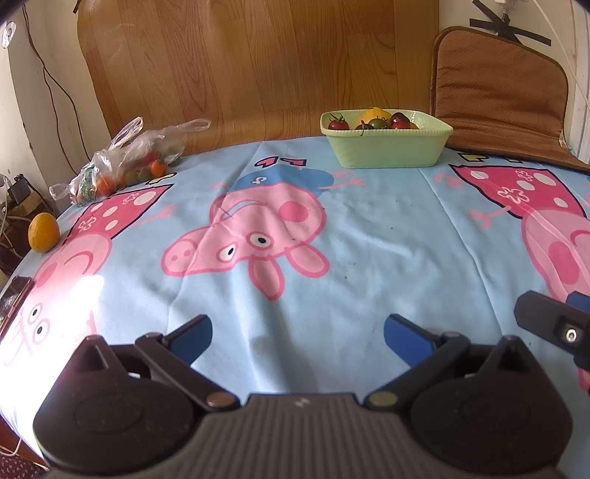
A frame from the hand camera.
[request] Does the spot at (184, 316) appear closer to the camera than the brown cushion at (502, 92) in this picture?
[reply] Yes.
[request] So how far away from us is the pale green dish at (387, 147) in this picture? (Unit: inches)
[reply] 12 inches.
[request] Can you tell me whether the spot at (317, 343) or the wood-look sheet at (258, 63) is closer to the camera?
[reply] The spot at (317, 343).
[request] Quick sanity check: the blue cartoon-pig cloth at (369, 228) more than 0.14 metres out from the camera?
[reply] Yes.
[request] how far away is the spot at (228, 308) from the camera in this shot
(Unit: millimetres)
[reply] 183 millimetres.
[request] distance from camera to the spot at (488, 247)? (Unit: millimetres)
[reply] 192 millimetres.
